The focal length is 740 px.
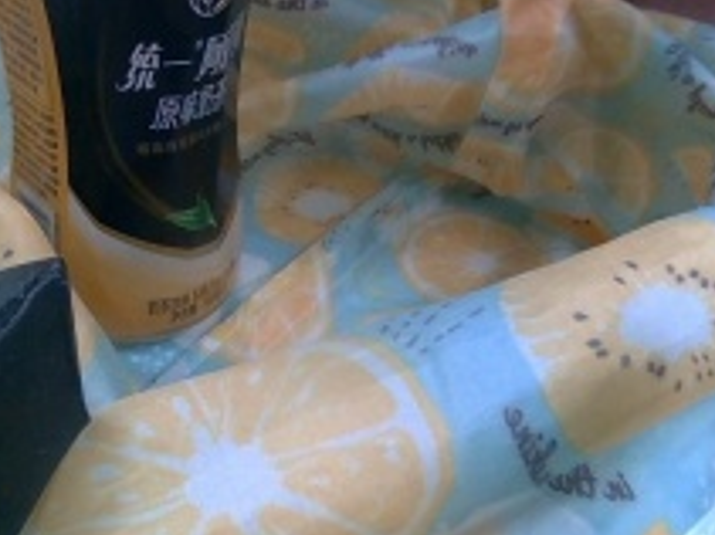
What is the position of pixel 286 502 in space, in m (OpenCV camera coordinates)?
(-0.008, 0.026, 0.083)

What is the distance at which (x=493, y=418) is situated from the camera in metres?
0.107

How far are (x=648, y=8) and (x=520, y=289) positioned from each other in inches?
5.37

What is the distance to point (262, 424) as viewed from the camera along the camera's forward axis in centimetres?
8.9

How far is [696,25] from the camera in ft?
0.690

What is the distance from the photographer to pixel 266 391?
94 millimetres

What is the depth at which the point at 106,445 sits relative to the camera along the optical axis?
0.086 metres

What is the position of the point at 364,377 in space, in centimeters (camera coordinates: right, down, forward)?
(0.1, 1.4, 9.5)

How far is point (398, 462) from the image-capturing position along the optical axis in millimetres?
92

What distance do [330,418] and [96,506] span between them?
28 millimetres

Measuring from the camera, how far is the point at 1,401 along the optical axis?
7.0 cm

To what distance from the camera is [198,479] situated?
0.272 ft

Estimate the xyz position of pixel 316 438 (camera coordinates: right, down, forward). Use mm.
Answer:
(-5, 20, 88)

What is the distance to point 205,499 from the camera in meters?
0.081
